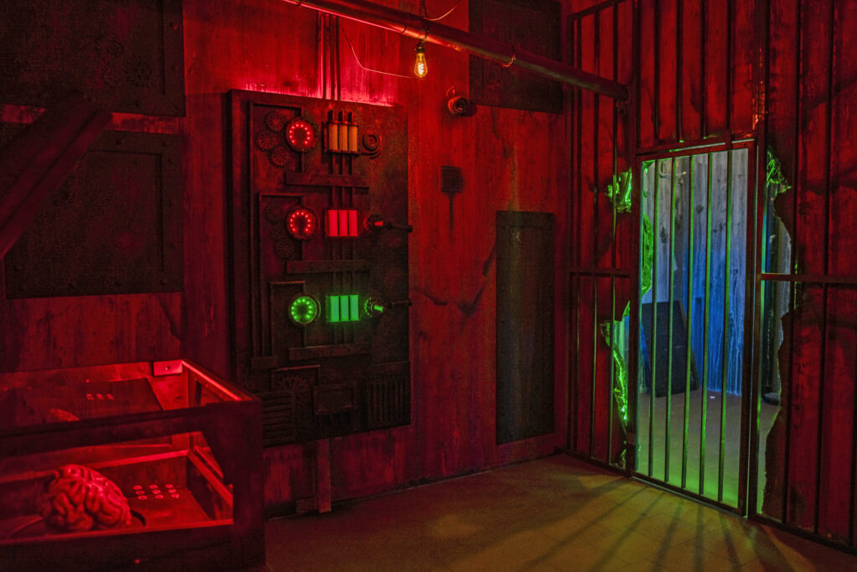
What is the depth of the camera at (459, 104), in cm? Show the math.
Edge pixels: (446, 106), (475, 106)
Actual size ≈ 18.2 cm
Size in pixels = 475 - 446 = 29 px
Focal length ≈ 640 px
Distance from the camera = focal length · actual size / size in pixels = 640 · 18.2 / 29 = 401.7 cm
